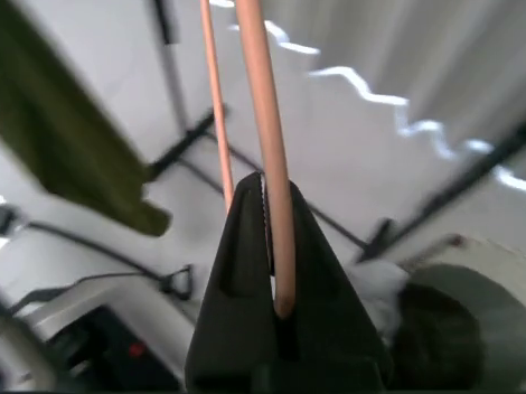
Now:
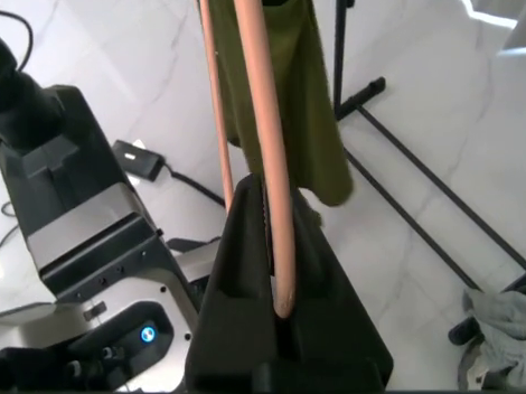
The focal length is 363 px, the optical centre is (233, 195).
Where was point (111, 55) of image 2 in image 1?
out of view
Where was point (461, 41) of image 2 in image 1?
[280, 68]
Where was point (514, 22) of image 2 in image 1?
[316, 51]
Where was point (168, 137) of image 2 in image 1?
[17, 185]
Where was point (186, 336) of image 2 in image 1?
[26, 376]
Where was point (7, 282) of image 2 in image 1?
out of view
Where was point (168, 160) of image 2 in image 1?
[21, 212]
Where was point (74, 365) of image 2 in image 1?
out of view
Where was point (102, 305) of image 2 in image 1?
out of view
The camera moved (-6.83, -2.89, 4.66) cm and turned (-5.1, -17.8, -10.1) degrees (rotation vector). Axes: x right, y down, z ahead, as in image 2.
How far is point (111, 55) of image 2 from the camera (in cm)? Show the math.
Same point in image 1: out of view, so can't triangulate
Depth ≈ 158.2 cm
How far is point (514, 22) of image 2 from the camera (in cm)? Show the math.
Same point in image 1: (316, 51)
Lens distortion: too large to triangulate
Depth ≈ 116.0 cm
